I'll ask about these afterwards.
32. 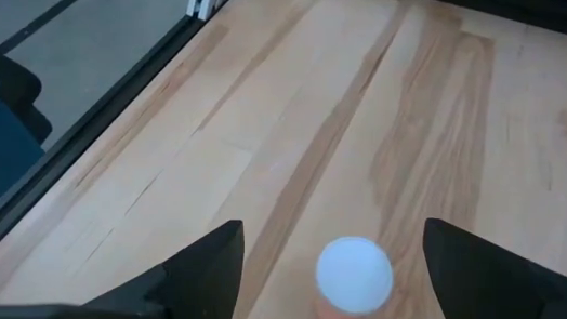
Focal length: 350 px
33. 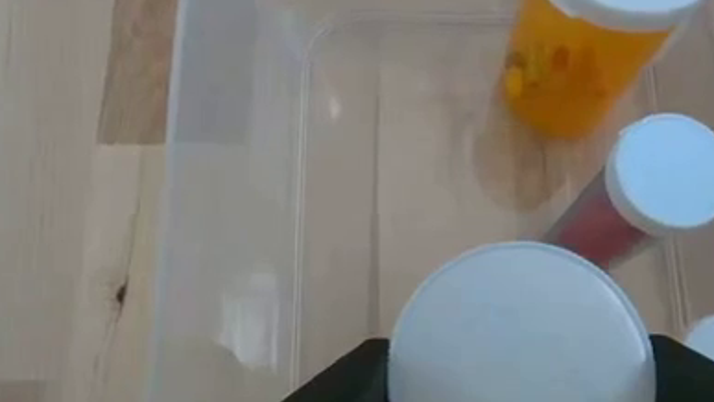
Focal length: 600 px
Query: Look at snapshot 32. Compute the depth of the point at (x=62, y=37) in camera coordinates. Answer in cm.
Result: 141
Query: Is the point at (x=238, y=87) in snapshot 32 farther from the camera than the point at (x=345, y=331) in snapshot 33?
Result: Yep.
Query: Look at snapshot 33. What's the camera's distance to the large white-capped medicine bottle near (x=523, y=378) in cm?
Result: 9
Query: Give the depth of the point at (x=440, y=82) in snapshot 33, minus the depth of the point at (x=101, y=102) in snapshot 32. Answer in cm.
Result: -4
